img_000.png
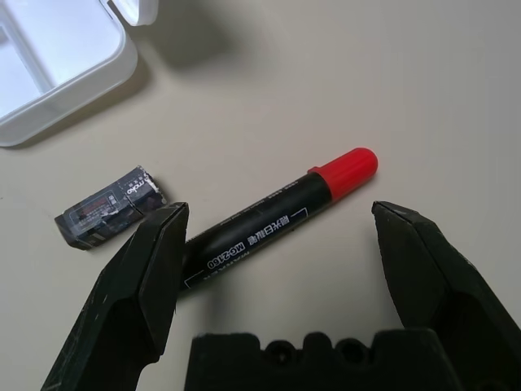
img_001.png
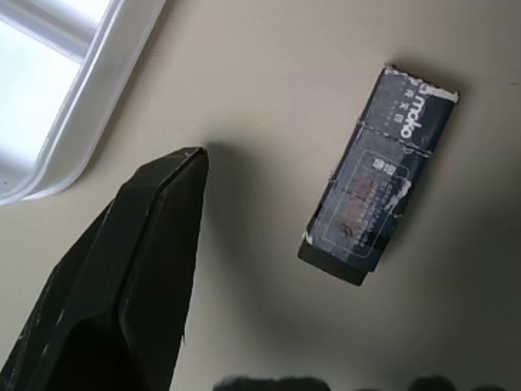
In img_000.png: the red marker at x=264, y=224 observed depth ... 5.6 inches.
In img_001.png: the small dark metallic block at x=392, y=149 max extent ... 1.7 inches.
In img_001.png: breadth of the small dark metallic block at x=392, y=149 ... 0.6 inches.
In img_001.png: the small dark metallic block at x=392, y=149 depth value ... 4.3 inches.
